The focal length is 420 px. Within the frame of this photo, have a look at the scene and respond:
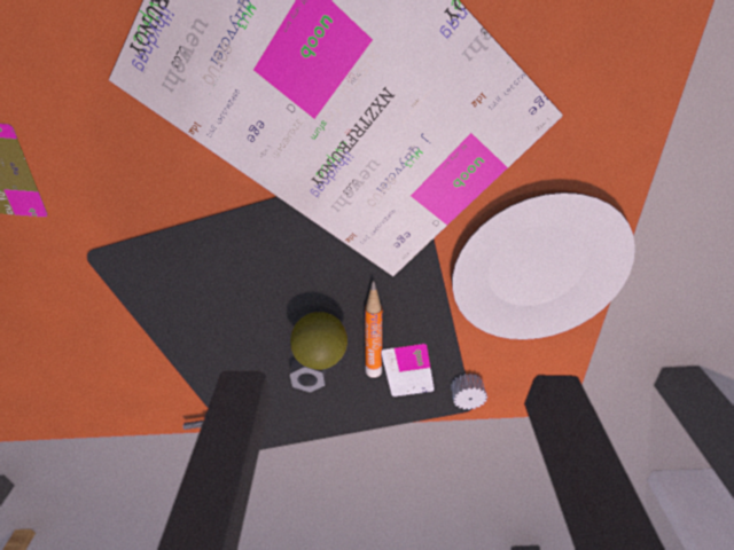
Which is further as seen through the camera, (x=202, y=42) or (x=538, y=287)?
(x=538, y=287)

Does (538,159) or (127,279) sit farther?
(127,279)

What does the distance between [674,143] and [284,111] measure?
3.731 ft

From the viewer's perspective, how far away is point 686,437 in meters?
1.810

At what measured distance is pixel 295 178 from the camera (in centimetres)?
37.7

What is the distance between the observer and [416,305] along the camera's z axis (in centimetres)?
46.3

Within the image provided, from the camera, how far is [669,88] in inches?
13.29

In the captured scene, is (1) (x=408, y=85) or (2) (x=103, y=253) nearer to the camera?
(1) (x=408, y=85)

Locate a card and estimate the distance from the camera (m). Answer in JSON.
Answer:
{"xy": [408, 369], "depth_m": 0.522}

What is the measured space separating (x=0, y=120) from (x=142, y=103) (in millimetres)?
122

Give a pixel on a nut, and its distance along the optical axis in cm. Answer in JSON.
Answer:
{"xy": [306, 379], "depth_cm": 51.8}

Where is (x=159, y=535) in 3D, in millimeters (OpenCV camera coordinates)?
(-1138, 1434, 2314)

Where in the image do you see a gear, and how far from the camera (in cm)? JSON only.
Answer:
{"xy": [468, 391], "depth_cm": 51.3}

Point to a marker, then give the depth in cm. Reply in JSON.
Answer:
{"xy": [373, 334], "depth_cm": 46.2}

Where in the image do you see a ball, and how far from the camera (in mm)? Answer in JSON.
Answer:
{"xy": [319, 340], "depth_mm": 421}

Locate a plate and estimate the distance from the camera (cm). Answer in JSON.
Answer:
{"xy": [544, 266], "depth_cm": 43.2}

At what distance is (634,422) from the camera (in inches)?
68.74

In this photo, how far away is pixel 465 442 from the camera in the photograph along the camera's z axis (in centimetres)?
182.4

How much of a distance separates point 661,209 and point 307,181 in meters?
1.190

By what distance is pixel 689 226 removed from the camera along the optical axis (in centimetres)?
121.0

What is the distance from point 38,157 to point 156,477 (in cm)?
203.7

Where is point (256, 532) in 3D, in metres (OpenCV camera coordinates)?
(-0.604, 1.405, 2.297)

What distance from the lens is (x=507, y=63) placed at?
12.75 inches
